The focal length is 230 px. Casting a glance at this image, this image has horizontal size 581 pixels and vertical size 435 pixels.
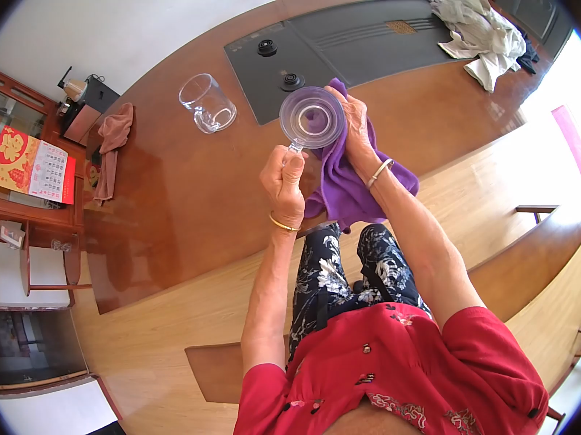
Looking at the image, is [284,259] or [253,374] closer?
[253,374]

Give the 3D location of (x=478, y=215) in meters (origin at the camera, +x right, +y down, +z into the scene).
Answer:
(0.941, -0.016, 0.835)

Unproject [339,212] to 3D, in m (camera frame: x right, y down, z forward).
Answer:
(0.075, -0.008, 0.340)

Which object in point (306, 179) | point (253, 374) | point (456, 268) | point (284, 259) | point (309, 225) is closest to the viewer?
point (456, 268)

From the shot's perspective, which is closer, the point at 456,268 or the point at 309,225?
the point at 456,268

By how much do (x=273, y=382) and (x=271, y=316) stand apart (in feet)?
0.359

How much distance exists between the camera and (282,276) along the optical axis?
34.2 centimetres

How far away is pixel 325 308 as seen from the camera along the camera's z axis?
1.573ft

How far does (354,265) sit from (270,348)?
2.340 ft

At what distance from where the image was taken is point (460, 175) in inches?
35.91

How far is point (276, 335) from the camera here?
1.112ft

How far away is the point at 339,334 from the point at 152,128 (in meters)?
0.707

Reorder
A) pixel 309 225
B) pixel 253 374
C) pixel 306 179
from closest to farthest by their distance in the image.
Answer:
pixel 253 374, pixel 309 225, pixel 306 179

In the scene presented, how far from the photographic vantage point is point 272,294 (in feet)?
1.092

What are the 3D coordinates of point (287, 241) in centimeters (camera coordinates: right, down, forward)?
(-0.5, 3.5, 33.0)

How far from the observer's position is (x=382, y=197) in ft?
1.010

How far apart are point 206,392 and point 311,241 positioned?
67.5cm

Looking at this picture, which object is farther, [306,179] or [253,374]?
[306,179]

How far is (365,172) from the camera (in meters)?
0.318

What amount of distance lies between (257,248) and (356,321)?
21.9cm

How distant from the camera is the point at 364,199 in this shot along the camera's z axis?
1.109ft

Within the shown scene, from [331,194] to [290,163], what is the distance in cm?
9.5

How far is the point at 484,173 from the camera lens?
85.1 cm
